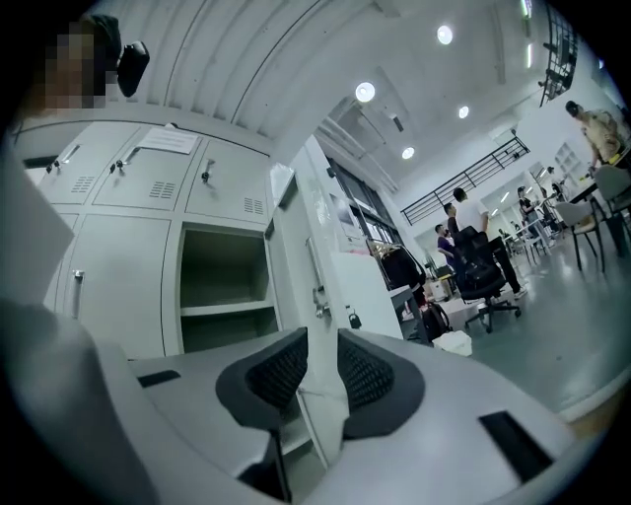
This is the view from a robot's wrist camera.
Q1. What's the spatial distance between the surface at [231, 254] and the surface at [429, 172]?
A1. 6.74 m

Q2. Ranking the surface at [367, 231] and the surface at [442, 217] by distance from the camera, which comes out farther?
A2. The surface at [442, 217]

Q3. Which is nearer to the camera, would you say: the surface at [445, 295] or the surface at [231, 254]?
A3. The surface at [231, 254]

